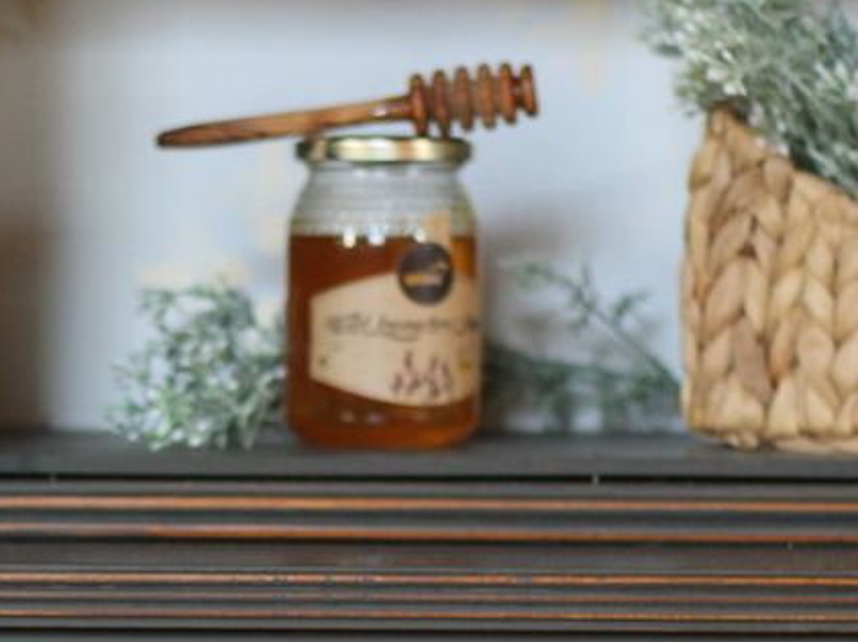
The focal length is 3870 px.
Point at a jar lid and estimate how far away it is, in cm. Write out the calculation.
Location: (382, 149)
Edge pixels: (296, 147), (469, 153)
Span in pixels = √((469 - 296)² + (153 - 147)²) = 173 px
Physical span ≈ 7.1 cm
Distance from the camera = focal length · physical span / span in pixels = 3870 · 7.1 / 173 = 158.8 cm
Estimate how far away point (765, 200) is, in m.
1.57
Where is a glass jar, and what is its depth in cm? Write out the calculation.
Location: (384, 296)
Edge pixels: (382, 137), (384, 449)
Span in pixels = √((384 - 382)² + (449 - 137)²) = 312 px
Physical span ≈ 12.7 cm
Distance from the camera = focal length · physical span / span in pixels = 3870 · 12.7 / 312 = 157.5 cm
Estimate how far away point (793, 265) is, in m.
1.56
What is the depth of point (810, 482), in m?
1.52
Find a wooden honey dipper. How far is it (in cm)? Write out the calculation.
Location: (408, 107)
Edge pixels: (157, 143), (534, 92)
Span in pixels = √((534 - 157)² + (143 - 92)²) = 380 px
Physical span ≈ 15.7 cm
Distance from the camera = focal length · physical span / span in pixels = 3870 · 15.7 / 380 = 159.9 cm
